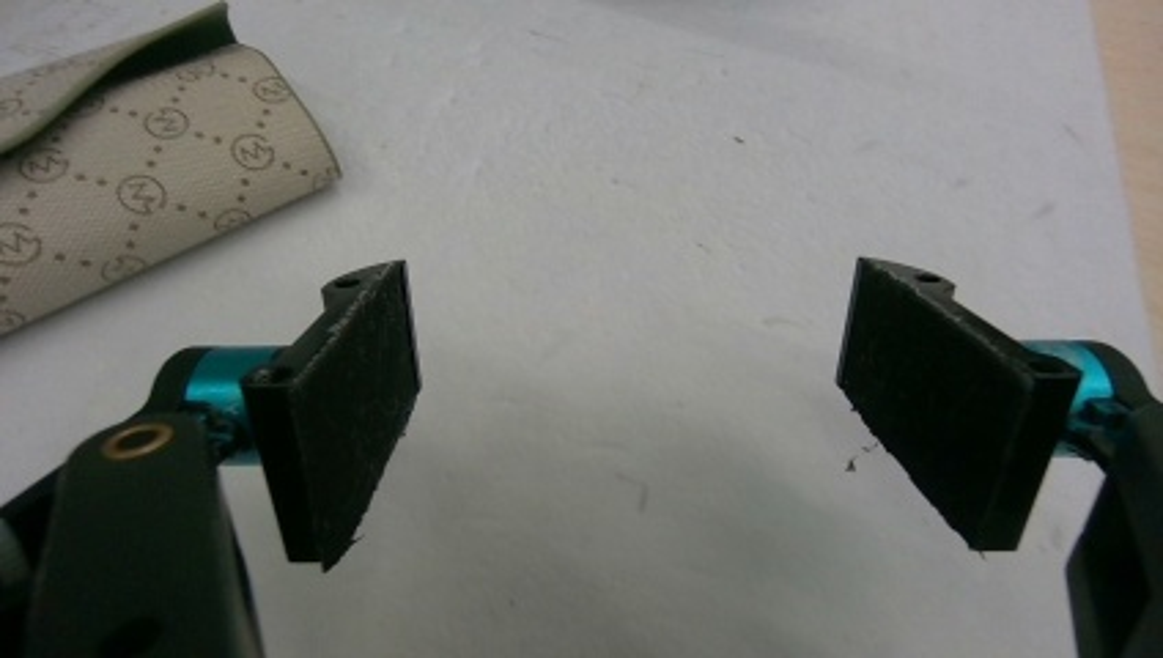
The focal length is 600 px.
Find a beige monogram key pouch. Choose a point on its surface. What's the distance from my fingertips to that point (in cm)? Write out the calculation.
Where the fingertips would meet: at (627, 363), depth ≈ 11.2 cm
Beige monogram key pouch: at (163, 143), depth ≈ 12.9 cm
Forward = object depth - fingertip depth = 12.9 - 11.2 = 1.7 cm
Right of the fingertips ≈ -10.0 cm
Down from the fingertips ≈ -4.7 cm
Straight-line distance = √(forward² + right² + down²) = √(1.7² + (-10.0)² + (-4.7)²) = 11.2 cm
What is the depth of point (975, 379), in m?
0.07
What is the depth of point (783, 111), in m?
0.18
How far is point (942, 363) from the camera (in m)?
0.08
